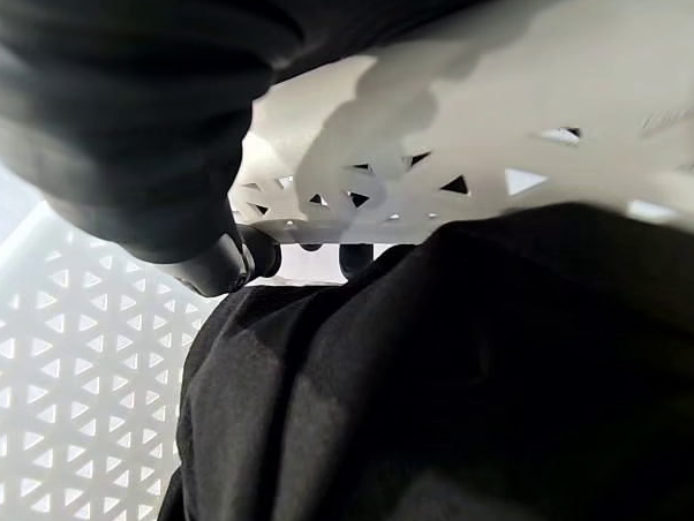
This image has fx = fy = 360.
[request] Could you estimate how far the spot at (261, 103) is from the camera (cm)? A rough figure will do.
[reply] 8
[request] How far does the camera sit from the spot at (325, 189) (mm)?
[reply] 97
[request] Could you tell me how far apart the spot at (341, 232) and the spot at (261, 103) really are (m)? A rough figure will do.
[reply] 0.05
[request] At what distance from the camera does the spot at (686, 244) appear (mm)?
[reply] 70
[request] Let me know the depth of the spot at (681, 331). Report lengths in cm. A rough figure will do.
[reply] 7
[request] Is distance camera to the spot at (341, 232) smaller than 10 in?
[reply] Yes.
